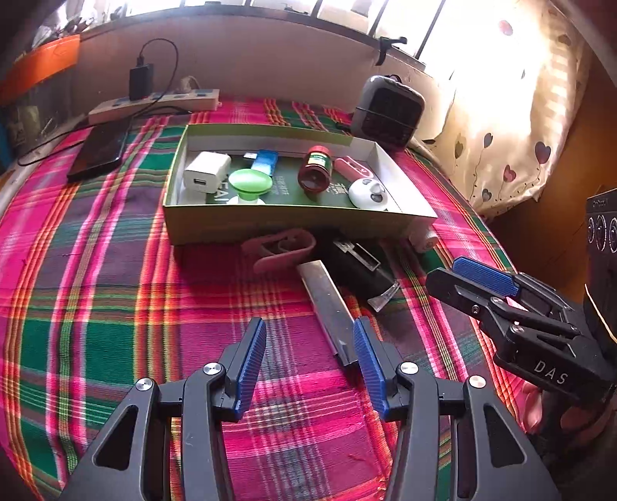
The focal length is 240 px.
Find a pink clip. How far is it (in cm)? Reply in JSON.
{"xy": [285, 249], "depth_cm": 16.5}
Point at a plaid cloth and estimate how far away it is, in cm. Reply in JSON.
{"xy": [114, 300], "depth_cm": 11.4}
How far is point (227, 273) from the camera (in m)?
0.153
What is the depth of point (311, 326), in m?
0.147
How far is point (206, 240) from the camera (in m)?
0.154
